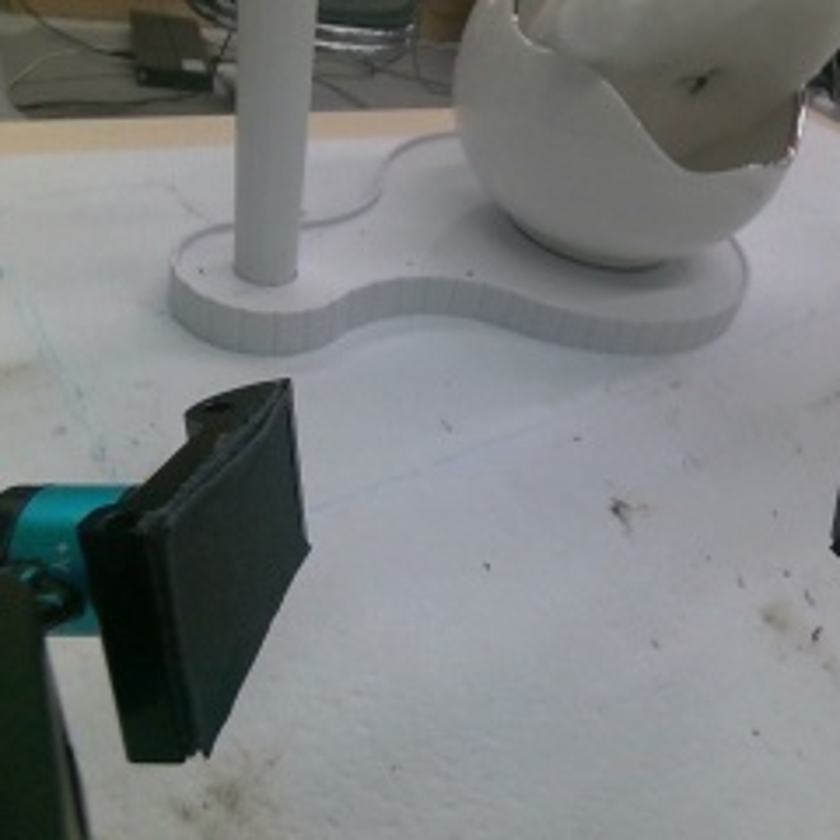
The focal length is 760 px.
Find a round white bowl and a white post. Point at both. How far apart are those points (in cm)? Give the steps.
Round white bowl: at (568, 162), depth: about 25.4 cm
White post: at (274, 166), depth: about 21.7 cm
Offset across the image: about 8.9 cm
Depth offset = 25.4 - 21.7 = 3.7 cm
Distance = sqrt(offset across the image^2 + depth offset^2) = sqrt(8.9^2 + 3.7^2) = 9.6 cm
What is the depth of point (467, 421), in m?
0.232
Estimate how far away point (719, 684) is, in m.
0.181
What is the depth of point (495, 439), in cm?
23.0
